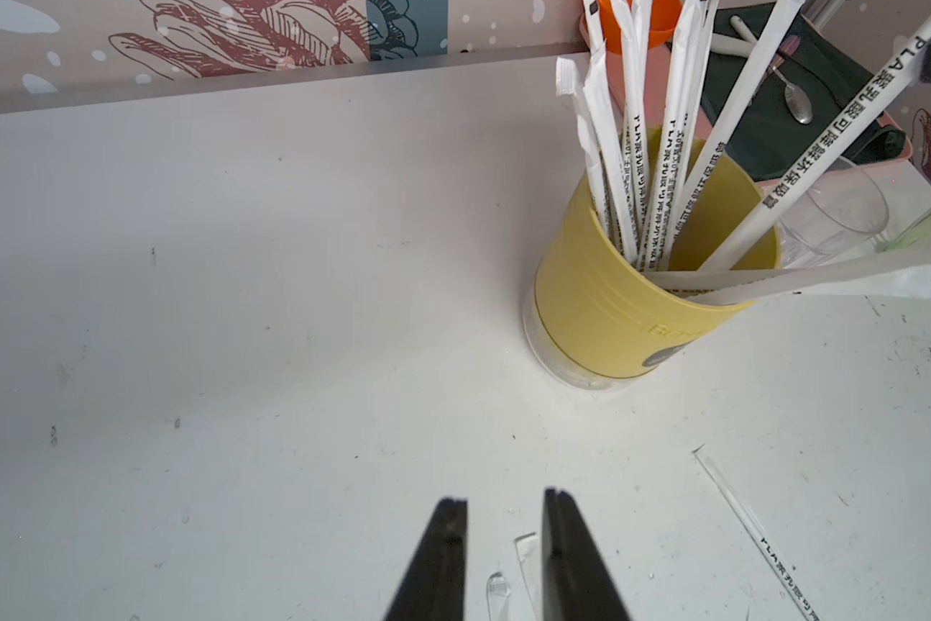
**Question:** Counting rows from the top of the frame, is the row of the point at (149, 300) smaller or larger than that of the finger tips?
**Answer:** smaller

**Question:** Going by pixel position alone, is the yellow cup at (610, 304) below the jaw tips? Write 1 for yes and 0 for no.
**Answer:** 0

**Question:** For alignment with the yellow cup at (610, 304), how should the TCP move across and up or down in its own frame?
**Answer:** 56 millimetres to the right; 61 millimetres down

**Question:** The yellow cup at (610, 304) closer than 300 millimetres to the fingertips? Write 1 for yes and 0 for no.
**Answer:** 1

